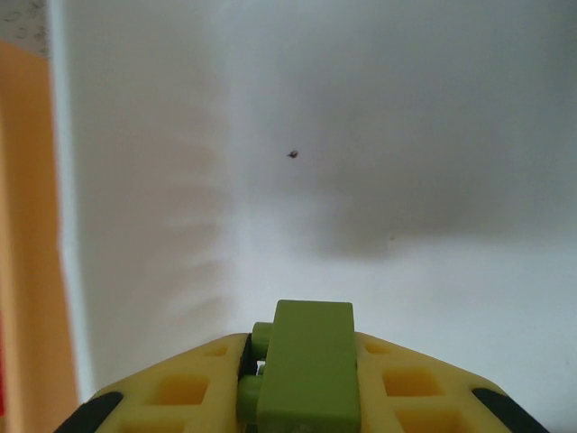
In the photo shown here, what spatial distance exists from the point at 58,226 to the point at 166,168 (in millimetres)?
40

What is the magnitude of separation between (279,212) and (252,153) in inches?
1.01

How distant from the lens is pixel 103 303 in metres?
0.097

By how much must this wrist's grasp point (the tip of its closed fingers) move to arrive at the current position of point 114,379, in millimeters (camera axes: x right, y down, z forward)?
(-52, 11, 6)

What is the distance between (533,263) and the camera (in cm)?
11.3

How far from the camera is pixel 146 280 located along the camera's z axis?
0.111m

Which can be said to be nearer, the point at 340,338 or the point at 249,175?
the point at 340,338

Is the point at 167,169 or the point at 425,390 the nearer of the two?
the point at 425,390

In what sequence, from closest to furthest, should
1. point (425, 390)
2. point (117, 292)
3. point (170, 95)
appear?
1. point (425, 390)
2. point (117, 292)
3. point (170, 95)

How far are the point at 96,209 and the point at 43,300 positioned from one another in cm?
4.0

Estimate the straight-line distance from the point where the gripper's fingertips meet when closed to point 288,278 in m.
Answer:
0.049

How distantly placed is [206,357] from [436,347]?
0.287 ft

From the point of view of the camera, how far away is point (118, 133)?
10.3cm

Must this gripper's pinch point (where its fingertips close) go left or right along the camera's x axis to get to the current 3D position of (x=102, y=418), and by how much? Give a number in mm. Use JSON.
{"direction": "left", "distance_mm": 31}

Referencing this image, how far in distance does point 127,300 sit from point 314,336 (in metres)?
0.060

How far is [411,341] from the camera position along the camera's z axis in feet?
0.418

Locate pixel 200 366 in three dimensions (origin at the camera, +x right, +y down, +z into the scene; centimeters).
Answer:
(-1.9, 3.1, 7.2)

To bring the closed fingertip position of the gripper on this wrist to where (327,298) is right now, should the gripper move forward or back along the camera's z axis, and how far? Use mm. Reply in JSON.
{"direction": "forward", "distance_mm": 43}

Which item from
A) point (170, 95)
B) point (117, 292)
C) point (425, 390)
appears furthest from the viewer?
point (170, 95)

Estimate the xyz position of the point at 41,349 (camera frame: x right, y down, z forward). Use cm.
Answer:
(-7.9, 4.2, 11.0)

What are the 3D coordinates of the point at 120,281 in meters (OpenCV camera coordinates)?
(-0.050, 0.019, 0.102)

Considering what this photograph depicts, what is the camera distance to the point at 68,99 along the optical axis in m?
0.091

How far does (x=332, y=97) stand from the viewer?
0.131 m

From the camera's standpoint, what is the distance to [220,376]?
2.66 inches

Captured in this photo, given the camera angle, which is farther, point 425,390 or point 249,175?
point 249,175

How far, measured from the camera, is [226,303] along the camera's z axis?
140 millimetres

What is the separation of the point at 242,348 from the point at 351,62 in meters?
0.104
